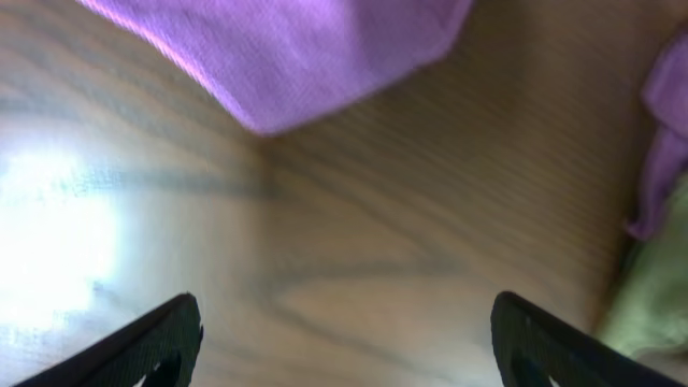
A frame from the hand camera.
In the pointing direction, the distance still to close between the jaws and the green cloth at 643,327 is 9cm.
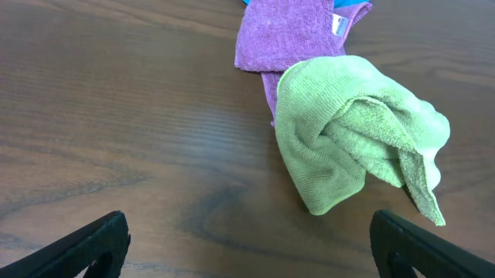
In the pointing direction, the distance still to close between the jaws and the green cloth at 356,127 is 10cm.
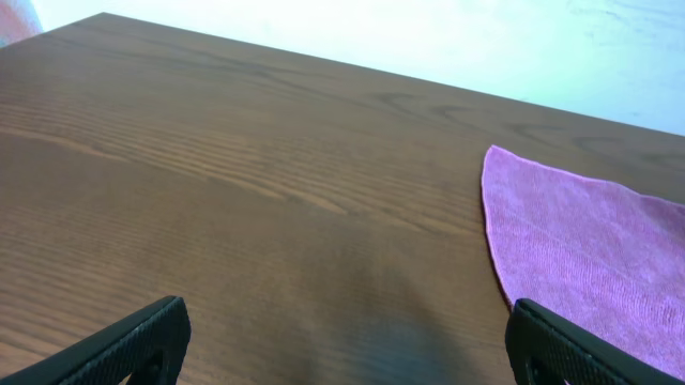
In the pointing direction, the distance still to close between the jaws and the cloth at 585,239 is 22cm.
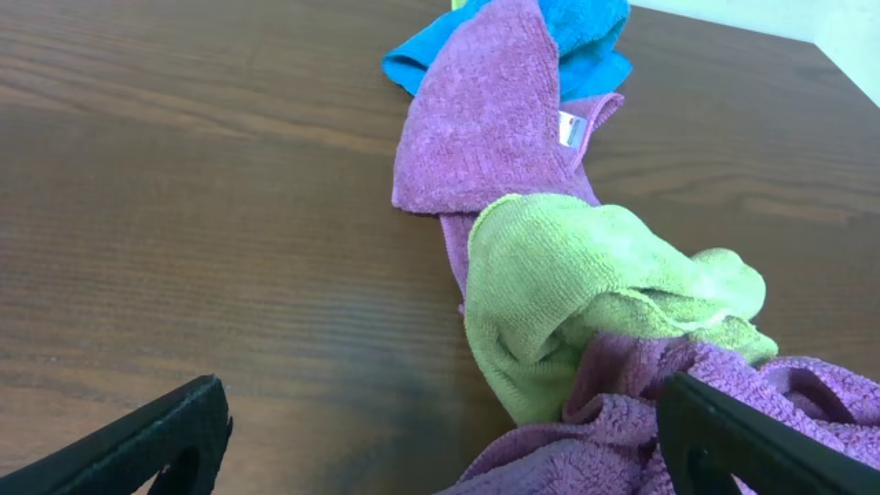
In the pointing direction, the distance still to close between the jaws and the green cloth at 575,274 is 8cm.
